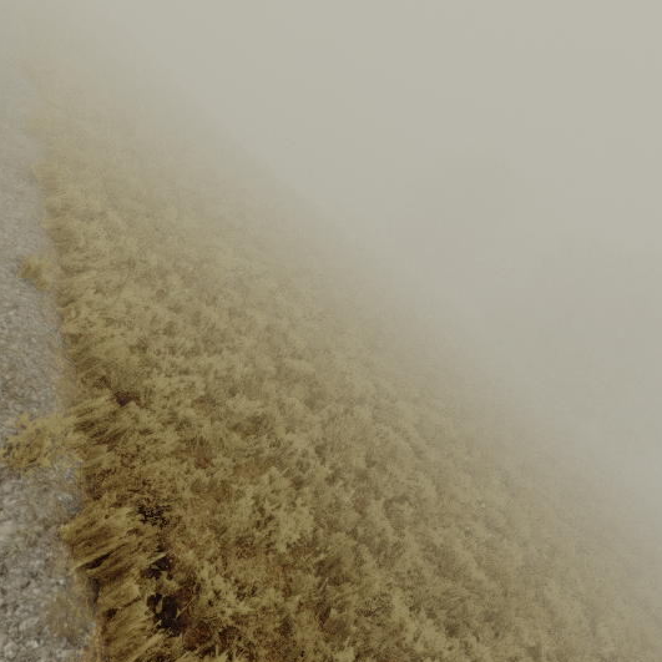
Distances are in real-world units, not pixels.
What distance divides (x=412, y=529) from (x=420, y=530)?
184mm

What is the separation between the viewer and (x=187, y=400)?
590 centimetres

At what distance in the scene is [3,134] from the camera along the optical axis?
7.54 m

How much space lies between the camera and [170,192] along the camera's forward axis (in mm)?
12085

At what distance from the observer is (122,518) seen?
3748 millimetres

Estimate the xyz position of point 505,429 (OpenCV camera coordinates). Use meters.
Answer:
(8.01, 4.45, 18.49)

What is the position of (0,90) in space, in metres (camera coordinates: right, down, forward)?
(-7.58, -5.55, 8.93)

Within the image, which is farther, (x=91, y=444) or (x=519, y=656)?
(x=519, y=656)

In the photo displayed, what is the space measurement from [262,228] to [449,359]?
12.6m

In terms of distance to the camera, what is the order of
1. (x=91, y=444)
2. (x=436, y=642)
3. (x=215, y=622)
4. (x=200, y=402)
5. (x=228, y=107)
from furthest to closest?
(x=228, y=107), (x=200, y=402), (x=436, y=642), (x=91, y=444), (x=215, y=622)

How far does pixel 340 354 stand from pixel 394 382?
8.70ft

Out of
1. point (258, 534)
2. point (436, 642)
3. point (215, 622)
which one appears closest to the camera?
point (215, 622)

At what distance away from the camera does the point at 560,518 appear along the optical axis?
44.9 feet

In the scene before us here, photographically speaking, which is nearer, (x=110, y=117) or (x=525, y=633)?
(x=525, y=633)

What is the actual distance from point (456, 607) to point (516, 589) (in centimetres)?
208

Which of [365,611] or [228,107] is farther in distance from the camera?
[228,107]

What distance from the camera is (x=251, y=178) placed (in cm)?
2374

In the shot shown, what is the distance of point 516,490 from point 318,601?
9711mm

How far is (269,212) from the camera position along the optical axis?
20.0 metres
